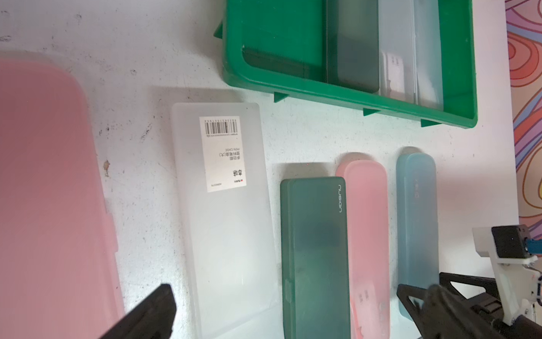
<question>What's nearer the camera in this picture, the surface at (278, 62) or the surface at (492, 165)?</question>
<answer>The surface at (278, 62)</answer>
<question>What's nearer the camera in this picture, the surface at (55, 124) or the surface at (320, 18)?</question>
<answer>The surface at (55, 124)</answer>
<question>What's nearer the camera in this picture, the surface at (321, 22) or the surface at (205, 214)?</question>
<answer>The surface at (205, 214)</answer>
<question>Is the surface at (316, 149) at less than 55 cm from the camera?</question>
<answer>Yes</answer>
